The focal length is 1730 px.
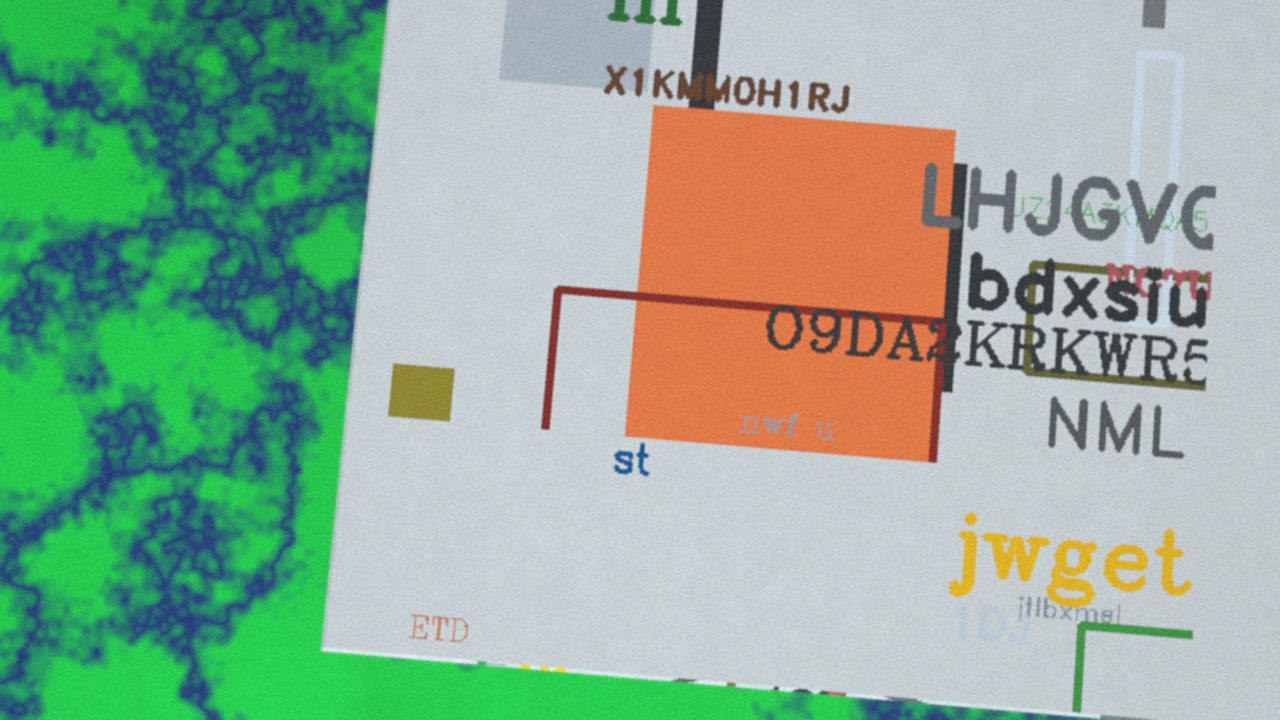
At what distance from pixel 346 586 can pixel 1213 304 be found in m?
0.180

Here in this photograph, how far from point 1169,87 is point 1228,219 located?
0.029 metres

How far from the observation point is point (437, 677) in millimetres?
394

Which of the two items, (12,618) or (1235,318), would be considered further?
(12,618)

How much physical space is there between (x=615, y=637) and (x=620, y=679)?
0.195ft

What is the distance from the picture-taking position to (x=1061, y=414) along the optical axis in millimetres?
342

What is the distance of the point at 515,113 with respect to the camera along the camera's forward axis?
34.8 centimetres

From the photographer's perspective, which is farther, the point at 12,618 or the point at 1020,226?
the point at 12,618

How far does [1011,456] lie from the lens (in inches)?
13.41

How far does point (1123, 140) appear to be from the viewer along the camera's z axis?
34.7 centimetres

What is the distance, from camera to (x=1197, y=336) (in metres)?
0.343

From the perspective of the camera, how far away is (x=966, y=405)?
0.342 m

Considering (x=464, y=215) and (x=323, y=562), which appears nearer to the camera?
(x=464, y=215)

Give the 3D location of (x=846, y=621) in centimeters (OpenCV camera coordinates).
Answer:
(4.0, 5.1, 33.7)

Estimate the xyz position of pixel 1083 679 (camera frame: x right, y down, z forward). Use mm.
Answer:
(86, 62, 336)

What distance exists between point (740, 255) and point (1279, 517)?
0.385 feet

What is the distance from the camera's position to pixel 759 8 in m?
0.350

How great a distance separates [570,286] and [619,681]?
10.1 cm

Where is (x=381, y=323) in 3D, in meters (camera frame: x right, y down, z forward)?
(-0.051, -0.007, 0.344)

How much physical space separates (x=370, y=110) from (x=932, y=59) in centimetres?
13.6

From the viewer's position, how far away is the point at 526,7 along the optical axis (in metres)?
0.350
